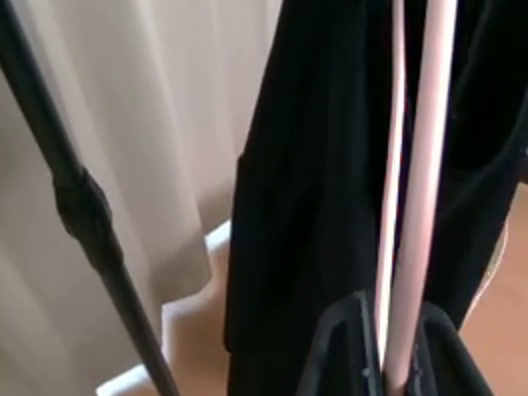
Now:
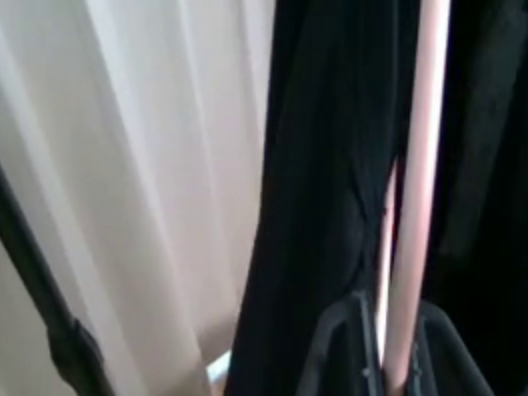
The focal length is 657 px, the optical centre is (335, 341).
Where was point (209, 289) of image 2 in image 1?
[209, 153]
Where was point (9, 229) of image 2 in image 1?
[11, 54]
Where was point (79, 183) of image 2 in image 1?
[74, 22]
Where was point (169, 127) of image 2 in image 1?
out of view
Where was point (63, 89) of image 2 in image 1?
out of view
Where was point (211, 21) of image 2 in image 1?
out of view
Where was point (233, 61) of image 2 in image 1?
out of view
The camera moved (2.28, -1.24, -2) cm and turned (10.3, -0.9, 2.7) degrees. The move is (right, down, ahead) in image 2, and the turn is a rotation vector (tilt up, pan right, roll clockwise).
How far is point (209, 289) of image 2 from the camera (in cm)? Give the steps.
Same point in image 1: (209, 153)
Lens distortion: small
Without the rotation = (209, 153) rotated by (-10.3, 0.9, -2.7) degrees = (218, 282)
Parallax in x = 218 − 209 = 9 px, too small to triangulate
Depth ≈ 130.5 cm
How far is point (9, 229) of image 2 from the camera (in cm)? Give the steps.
Same point in image 1: (11, 54)
Lens distortion: small
Without the rotation = (11, 54) rotated by (-10.3, 0.9, -2.7) degrees = (32, 201)
Parallax in y = 201 − 229 = -28 px
Pixels from centre = 201 − 341 = -140 px
Depth = (focal length × move down − pixels from centre × move ahead) ÷ parallax = (657 × (-1.24) − (-140) × (-2)) ÷ (-28) = (-814.68 − 280) ÷ (-28) = -1094.68 ÷ (-28) = 39.1 cm
